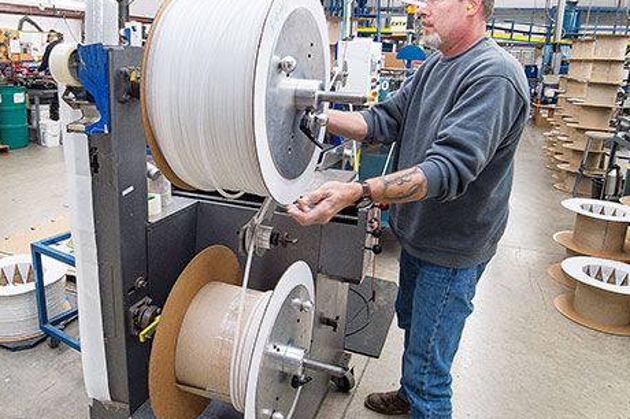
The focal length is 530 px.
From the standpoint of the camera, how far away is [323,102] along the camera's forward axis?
1133 millimetres

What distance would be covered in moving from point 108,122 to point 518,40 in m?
11.8

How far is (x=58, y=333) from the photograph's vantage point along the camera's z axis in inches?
86.7

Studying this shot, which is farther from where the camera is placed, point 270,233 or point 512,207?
point 512,207

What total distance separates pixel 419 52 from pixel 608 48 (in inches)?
90.9

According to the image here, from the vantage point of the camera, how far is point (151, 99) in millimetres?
1084

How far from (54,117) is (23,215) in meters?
2.92

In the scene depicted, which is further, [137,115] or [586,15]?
[586,15]

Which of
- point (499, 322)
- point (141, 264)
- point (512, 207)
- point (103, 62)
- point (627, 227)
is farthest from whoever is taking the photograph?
point (512, 207)

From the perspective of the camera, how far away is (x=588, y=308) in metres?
2.84

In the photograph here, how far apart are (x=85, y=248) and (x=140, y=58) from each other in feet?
1.55

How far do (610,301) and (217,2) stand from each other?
8.41ft

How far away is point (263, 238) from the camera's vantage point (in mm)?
1229

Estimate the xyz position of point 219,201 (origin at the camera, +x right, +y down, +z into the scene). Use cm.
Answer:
(-29, -2, 162)

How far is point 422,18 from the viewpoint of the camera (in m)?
1.47

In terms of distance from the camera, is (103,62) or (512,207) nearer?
(103,62)

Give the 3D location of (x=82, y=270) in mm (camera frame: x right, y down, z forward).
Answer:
(-566, 148, 1287)

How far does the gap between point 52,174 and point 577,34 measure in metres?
8.08

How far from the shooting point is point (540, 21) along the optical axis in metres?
14.0

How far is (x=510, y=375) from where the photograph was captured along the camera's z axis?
2.32 meters

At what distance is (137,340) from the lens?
1.38 m

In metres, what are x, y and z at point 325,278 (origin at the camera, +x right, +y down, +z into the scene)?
(0.03, 0.22, 1.68)

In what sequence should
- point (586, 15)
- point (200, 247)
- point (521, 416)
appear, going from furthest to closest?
point (586, 15)
point (521, 416)
point (200, 247)
